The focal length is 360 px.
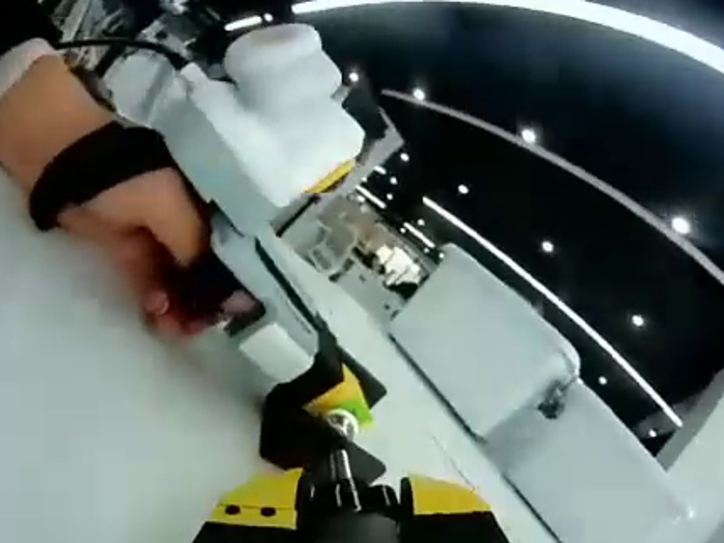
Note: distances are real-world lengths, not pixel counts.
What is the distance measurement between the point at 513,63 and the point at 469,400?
298.3 cm

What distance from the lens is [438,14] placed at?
2.628 metres

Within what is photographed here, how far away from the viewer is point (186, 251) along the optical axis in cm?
12.8

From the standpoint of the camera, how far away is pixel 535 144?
2.935m

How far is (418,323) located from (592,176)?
8.741ft

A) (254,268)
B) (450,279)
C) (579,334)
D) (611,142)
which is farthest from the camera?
(579,334)

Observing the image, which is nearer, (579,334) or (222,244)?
(222,244)

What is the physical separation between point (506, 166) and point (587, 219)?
1171mm

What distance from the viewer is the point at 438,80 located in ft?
11.576

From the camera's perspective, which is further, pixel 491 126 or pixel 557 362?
pixel 491 126

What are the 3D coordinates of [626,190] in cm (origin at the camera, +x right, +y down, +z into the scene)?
(229.4, -76.4, 242.5)

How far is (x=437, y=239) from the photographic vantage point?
4960 mm

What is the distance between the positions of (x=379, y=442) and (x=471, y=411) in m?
0.505

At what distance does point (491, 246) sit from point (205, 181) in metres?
5.324

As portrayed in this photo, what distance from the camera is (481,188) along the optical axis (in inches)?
180.15

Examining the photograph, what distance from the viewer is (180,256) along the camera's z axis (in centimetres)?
13.0

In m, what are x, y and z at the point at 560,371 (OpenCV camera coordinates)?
(0.415, 0.199, 0.639)

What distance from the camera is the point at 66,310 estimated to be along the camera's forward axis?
0.103 meters

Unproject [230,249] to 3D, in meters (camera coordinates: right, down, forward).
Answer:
(-0.050, -0.009, 0.129)

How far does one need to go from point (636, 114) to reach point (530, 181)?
1.929 meters

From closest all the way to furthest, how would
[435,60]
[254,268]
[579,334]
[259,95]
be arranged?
[259,95], [254,268], [435,60], [579,334]

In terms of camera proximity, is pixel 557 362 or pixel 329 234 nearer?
pixel 557 362

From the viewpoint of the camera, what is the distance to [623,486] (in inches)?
17.09
